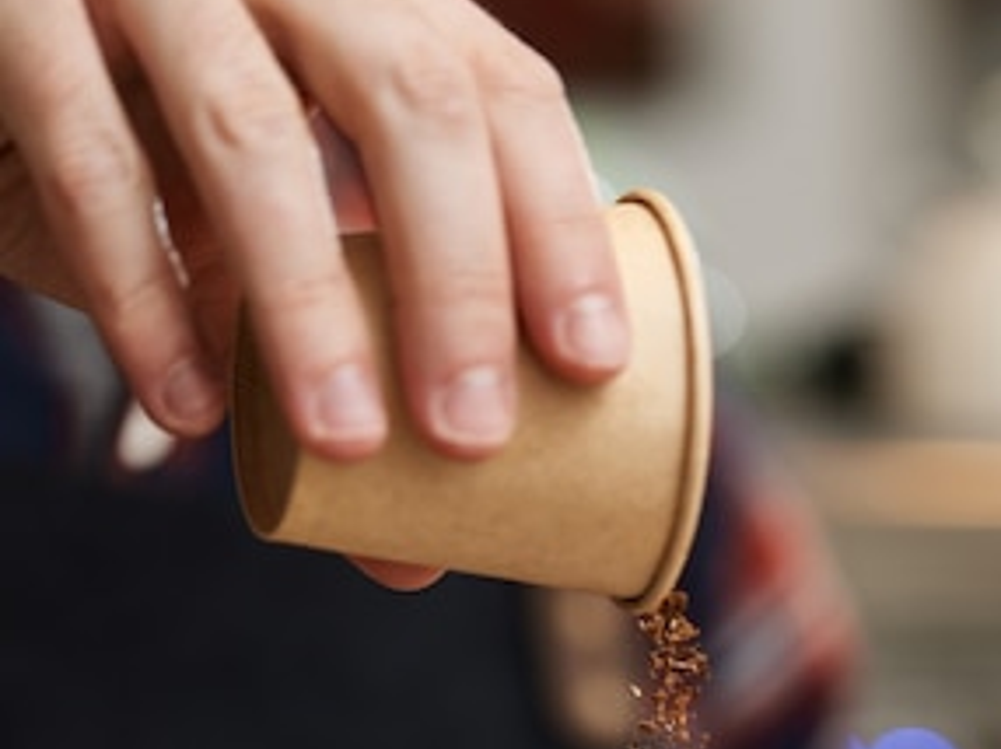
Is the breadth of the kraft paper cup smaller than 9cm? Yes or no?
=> yes
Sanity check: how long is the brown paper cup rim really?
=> 6.0cm
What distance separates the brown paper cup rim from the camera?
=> 81.9cm
